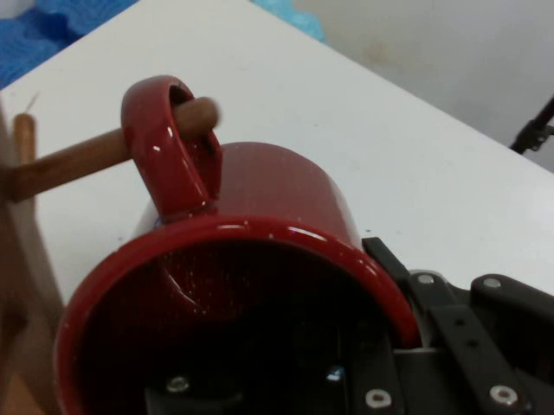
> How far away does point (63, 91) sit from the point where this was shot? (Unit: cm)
I'd say 49.9 centimeters.
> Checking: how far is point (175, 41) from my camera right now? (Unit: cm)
58.3 centimeters from the camera.
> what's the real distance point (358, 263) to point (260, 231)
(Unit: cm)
That's roughly 2.5 centimeters.
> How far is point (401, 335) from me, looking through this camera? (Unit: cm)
Looks like 12.6 centimeters.
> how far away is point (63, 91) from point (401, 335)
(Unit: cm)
About 46.1 centimeters apart.
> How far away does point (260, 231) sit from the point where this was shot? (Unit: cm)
Roughly 11.8 centimeters.
